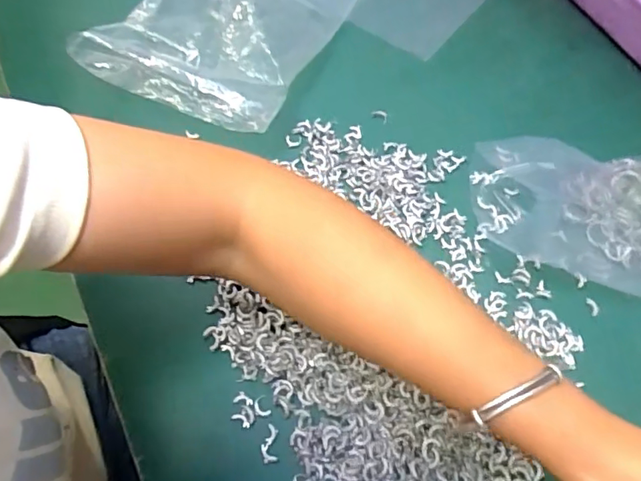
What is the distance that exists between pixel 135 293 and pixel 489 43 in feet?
1.39

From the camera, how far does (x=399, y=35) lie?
567mm

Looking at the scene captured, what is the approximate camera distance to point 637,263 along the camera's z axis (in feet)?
1.41

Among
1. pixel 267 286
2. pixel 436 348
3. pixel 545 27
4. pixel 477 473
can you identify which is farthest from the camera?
pixel 545 27

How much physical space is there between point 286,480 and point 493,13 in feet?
1.65

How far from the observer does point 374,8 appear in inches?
23.09

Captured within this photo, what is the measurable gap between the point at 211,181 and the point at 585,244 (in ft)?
1.09

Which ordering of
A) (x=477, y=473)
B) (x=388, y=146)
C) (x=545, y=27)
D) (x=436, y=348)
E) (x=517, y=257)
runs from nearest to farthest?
(x=436, y=348)
(x=477, y=473)
(x=517, y=257)
(x=388, y=146)
(x=545, y=27)

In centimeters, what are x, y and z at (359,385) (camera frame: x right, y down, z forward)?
(2.8, 10.5, 38.7)

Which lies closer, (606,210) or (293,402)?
(293,402)

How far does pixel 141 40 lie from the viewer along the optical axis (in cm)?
48.9

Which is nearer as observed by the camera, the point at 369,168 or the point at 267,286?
the point at 267,286

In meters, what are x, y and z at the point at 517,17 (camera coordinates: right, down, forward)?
(0.211, -0.239, 0.567)

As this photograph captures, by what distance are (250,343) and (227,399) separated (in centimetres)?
4.3

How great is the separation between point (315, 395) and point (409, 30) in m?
0.40

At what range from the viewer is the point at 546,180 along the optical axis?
1.506ft

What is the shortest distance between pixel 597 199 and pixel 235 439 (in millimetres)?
352

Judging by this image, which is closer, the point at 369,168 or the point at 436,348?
the point at 436,348

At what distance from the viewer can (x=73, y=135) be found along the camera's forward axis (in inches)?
8.98

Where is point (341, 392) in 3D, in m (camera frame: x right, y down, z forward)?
(0.015, 0.110, 0.386)

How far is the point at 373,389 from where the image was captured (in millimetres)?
385

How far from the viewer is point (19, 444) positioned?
248 millimetres

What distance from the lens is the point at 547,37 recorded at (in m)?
0.56
